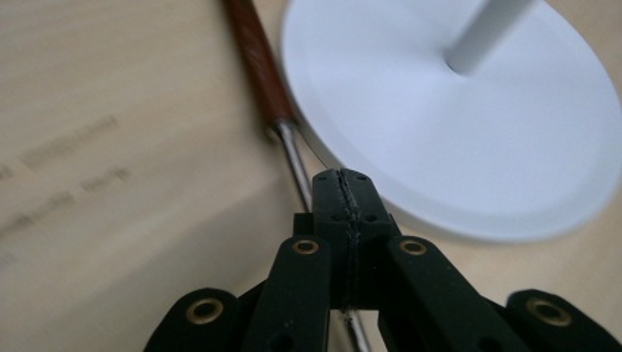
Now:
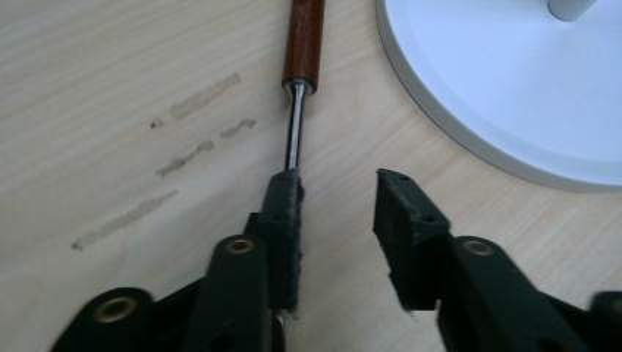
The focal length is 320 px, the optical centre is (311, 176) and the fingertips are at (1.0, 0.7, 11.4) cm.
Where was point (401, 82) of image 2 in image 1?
[299, 131]
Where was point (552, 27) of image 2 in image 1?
[448, 77]
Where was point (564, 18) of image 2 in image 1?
[459, 69]
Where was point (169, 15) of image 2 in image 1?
[41, 49]
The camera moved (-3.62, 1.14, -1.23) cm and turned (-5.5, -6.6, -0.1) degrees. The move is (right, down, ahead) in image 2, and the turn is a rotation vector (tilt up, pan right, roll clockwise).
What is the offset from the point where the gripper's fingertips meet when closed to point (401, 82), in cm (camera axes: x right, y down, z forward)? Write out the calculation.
Match in image 1: (299, 131)
Lens distortion: small
With the camera's turn undone = (299, 131) rotated by (5.5, 6.6, 0.1) degrees = (336, 99)
Disparity in x = 336 - 401 = -65 px
Pixels from centre = 336 - 311 = 25 px
Depth = (focal length × move right - pixels from centre × move ahead) / disparity = (320 × (-3.62) - 25 × (-1.23)) / (-65) = (-1158.4 - (-30.75)) / (-65) = -1127.65 / (-65) = 17.3 cm
Right of the camera = (x - centre x) × depth / focal length = (401 - 311) × 17.3 / 320 = 4.9 cm
Down from the camera = (y - centre y) × depth / focal length = (82 - 176) × 17.3 / 320 = -5.1 cm
Offset = (right, down, depth) - fingertips = (4.9, -5.1, 17.3) - (1.0, 0.7, 11.4) = (3.9, -5.8, 5.9) cm
Between the fingers? no
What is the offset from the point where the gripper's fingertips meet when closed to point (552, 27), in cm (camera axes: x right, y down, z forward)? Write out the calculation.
Match in image 1: (448, 77)
Lens distortion: small
With the camera's turn undone = (448, 77) rotated by (5.5, 6.6, 0.1) degrees = (501, 35)
Disparity in x = 501 - 552 = -51 px
Pixels from centre = 501 - 311 = 190 px
Depth = (focal length × move right - pixels from centre × move ahead) / disparity = (320 × (-3.62) - 190 × (-1.23)) / (-51) = (-1158.4 - (-233.7)) / (-51) = -924.7 / (-51) = 18.1 cm
Right of the camera ≈ 13.8 cm
Down from the camera ≈ -8.6 cm
Offset = (right, down, depth) - fingertips = (13.8, -8.6, 18.1) - (1.0, 0.7, 11.4) = (12.8, -9.3, 6.7) cm
Between the fingers? no
